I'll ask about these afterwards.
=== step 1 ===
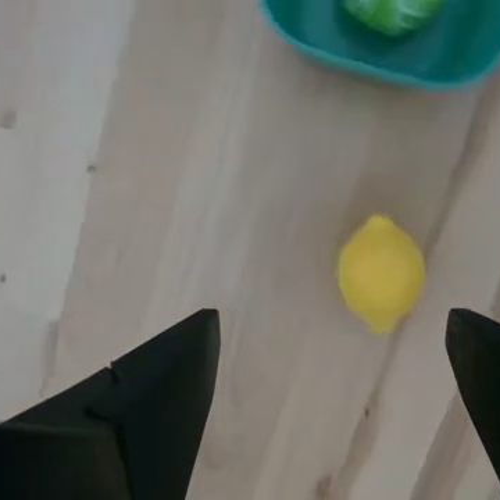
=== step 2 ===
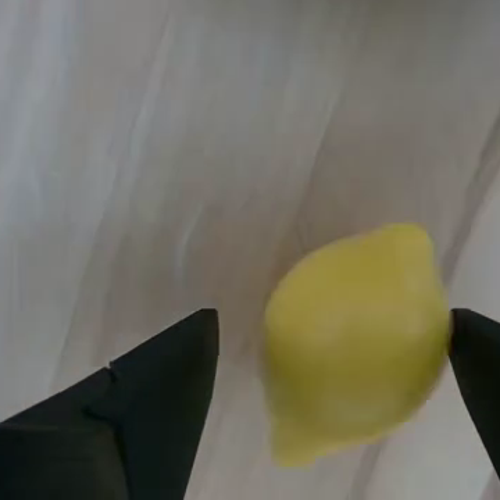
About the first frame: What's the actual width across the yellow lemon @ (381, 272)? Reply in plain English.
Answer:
Maybe 4.6 centimetres.
